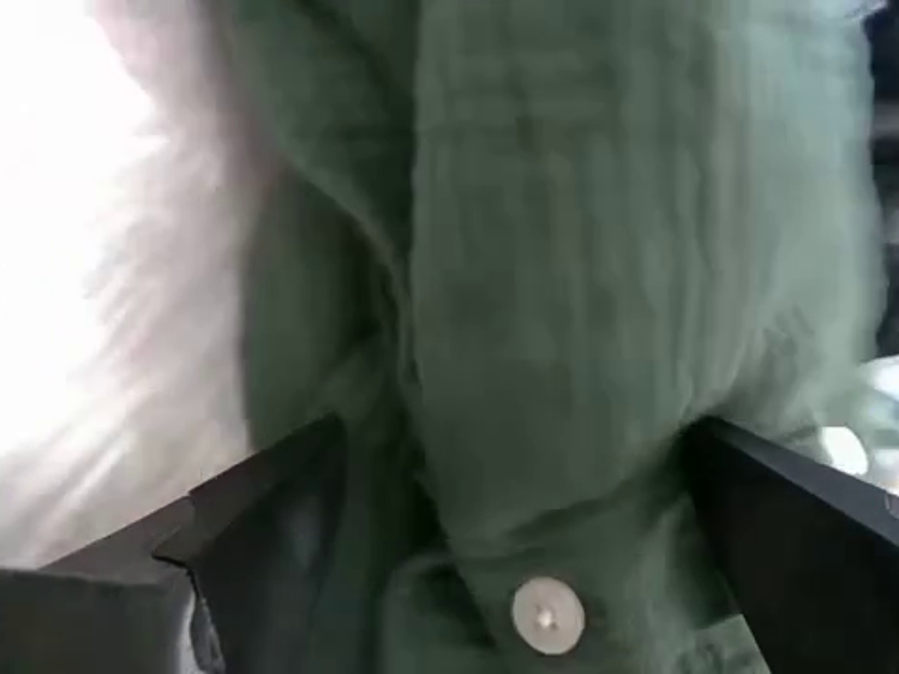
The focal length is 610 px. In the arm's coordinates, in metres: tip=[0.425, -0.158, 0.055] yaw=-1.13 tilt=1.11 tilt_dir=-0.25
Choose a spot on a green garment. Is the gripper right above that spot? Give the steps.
Green garment: at (564, 268)
Spot straight below the gripper: (516, 446)
Gap right in the picture ≈ -0.019 m, after correcting for the viewing angle (in raw pixels, the point is right of the landing spot)
Gap up in the picture ≈ 0.020 m
Picture right, in the arm's axes = (cos(yaw), sin(yaw)) = (cos(-1.13), sin(-1.13)) = (0.427, -0.904)
Picture up, in the arm's axes = (-sin(yaw), cos(yaw)) = (0.904, 0.427)
Move = gap right · picture right + gap up · picture up = -0.019 · (0.427, -0.904) + 0.020 · (0.904, 0.427) = (0.010, 0.026) m
New position = tip + move = (0.425, -0.158) + (0.010, 0.026) = (0.435, -0.132) m
Distance to move = √(0.010² + 0.026²) = 0.028 m
Lined up (within 0.02 m)? 0.028 ≥ 0.02, so no
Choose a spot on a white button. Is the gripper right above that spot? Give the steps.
White button: at (549, 611)
Spot straight below the gripper: (516, 446)
Gap right in the picture ≈ 0.003 m
Gap up in the picture ≈ -0.027 m
Picture right, in the arm's axes = (cos(yaw), sin(yaw)) = (cos(-1.13), sin(-1.13)) = (0.427, -0.904)
Picture up, in the arm's axes = (-sin(yaw), cos(yaw)) = (0.904, 0.427)
Move = gap right · picture right + gap up · picture up = 0.003 · (0.427, -0.904) + (-0.027) · (0.904, 0.427) = (-0.023, -0.014) m
New position = tip + move = (0.425, -0.158) + (-0.023, -0.014) = (0.402, -0.172) m
Distance to move = √((-0.023)² + (-0.014)²) = 0.027 m
Lined up (within 0.02 m)? 0.027 ≥ 0.02, so no
